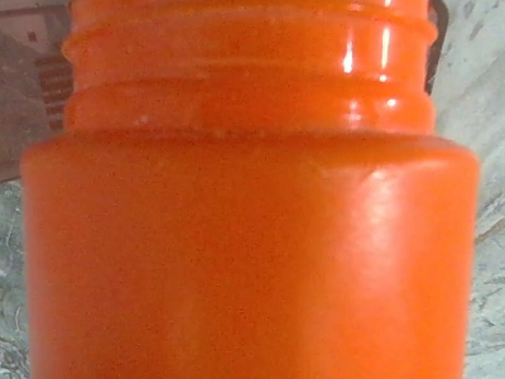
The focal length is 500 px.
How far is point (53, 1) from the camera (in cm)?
6.9
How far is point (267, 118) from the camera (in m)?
0.051
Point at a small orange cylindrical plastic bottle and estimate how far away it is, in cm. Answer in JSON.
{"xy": [251, 207], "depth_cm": 4.8}
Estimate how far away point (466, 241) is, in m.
0.058
